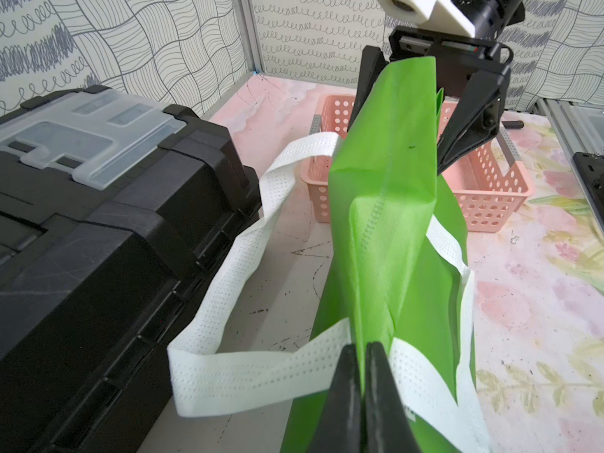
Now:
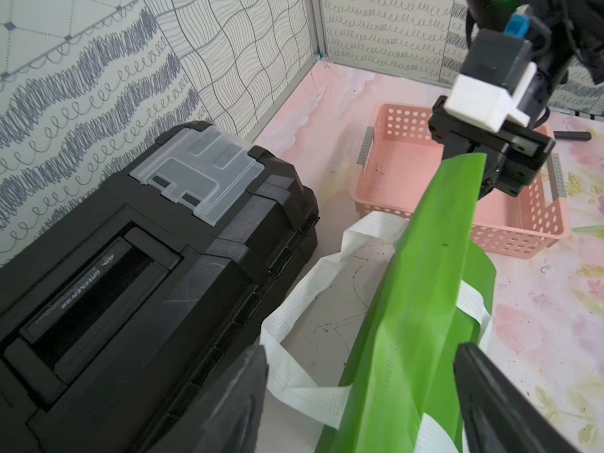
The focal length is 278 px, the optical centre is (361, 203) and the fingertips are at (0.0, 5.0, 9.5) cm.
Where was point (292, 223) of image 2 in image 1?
[228, 200]
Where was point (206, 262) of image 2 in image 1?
[88, 234]
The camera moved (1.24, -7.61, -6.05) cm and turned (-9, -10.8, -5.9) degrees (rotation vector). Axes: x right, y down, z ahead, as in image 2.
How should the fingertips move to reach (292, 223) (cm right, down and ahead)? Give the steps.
Match in image 1: (228, 200)
Lens distortion: small
Without the rotation = (228, 200) rotated by (9, 10.8, 5.9) degrees = (289, 147)
Shift in y = 147 − 223 = -76 px
Pixels from centre = 147 − 203 = -56 px
Depth = (focal length × move down − pixels from centre × move ahead) ÷ shift = (278 × (-7.61) − (-56) × (-6.05)) ÷ (-76) = (-2115.58 − 338.8) ÷ (-76) = -2454.38 ÷ (-76) = 32.3 cm
Right of the camera = (x − centre x) × depth ÷ focal length = (292 − 361) × 32.3 ÷ 278 = -8.0 cm
Down from the camera = (y − centre y) × depth ÷ focal length = (223 − 203) × 32.3 ÷ 278 = 2.3 cm
From the fingertips = (right, down, depth) − fingertips = (-8.0, 2.3, 32.3) − (0.0, 5.0, 9.5) = (-8.0, -2.7, 22.8) cm
Between the fingers? no
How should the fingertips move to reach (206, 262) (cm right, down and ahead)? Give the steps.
Match in image 1: (88, 234)
Lens distortion: small
Without the rotation = (88, 234) rotated by (9, 10.8, 5.9) degrees = (176, 167)
Shift in y = 167 − 262 = -95 px
Pixels from centre = 167 − 203 = -36 px
Depth = (focal length × move down − pixels from centre × move ahead) ÷ shift = (278 × (-7.61) − (-36) × (-6.05)) ÷ (-95) = (-2115.58 − 217.8) ÷ (-95) = -2333.38 ÷ (-95) = 24.6 cm
Right of the camera ≈ -13.7 cm
Down from the camera ≈ 4.9 cm
From the fingertips = (right, down, depth) − fingertips = (-13.7, 4.9, 24.6) − (0.0, 5.0, 9.5) = (-13.7, -0.1, 15.1) cm
Between the fingers? no
